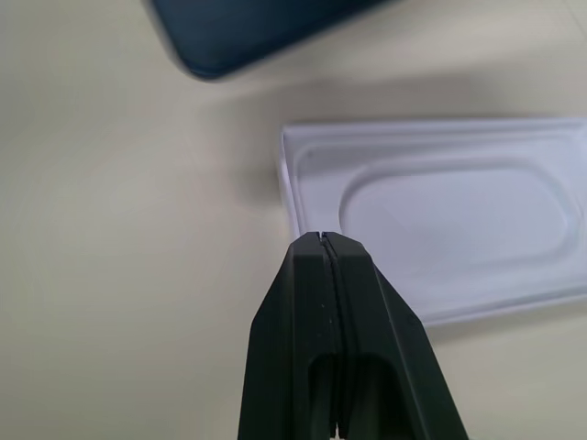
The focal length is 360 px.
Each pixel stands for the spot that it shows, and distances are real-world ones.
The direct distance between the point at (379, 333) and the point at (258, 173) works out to eleven centimetres.
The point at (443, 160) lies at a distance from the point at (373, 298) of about thirteen centimetres.
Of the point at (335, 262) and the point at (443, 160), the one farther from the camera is the point at (443, 160).
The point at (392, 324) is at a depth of six centimetres.
